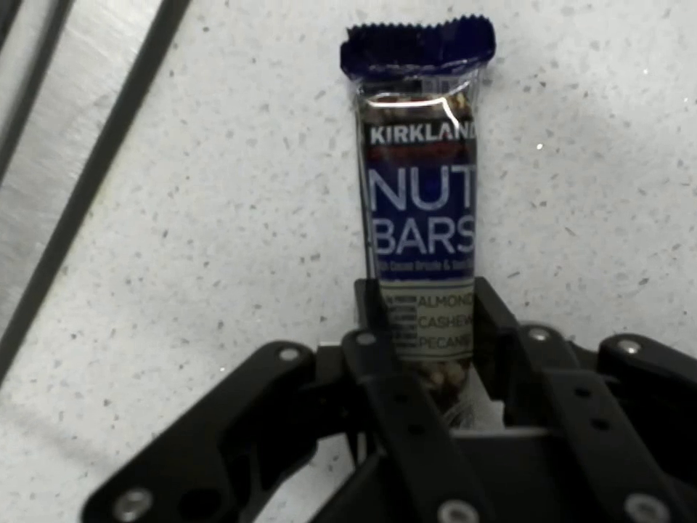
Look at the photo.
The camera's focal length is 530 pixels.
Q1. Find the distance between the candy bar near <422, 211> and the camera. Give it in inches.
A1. 5.8

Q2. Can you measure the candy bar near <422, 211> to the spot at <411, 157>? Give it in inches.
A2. 0.6

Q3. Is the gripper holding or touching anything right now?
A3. Yes, its fingers are closed around the lower part of a Kirkland nut bar.

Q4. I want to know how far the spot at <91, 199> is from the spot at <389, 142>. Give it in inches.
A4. 4.1

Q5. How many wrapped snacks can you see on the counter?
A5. There is one wrapped snack.

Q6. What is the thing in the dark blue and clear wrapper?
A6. A Kirkland nut bar

